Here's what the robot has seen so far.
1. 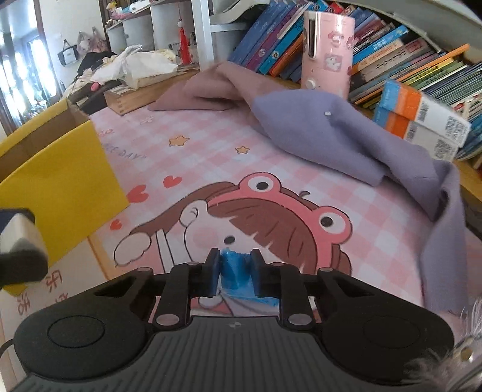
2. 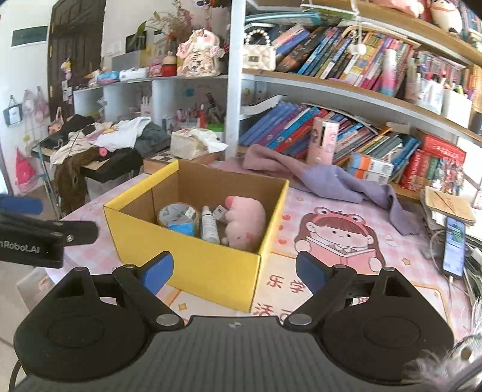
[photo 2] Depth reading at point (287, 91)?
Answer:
85.0 cm
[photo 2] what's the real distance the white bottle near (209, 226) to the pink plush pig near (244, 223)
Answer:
6.9 cm
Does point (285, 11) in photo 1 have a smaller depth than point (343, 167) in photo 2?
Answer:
Yes
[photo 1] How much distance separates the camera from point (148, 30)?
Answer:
91.1 cm
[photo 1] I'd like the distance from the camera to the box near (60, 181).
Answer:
17.5 cm
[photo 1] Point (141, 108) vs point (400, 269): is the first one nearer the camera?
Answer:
No
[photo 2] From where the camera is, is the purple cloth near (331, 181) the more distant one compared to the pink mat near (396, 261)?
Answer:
Yes
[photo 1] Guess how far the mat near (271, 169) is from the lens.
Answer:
28.8 cm
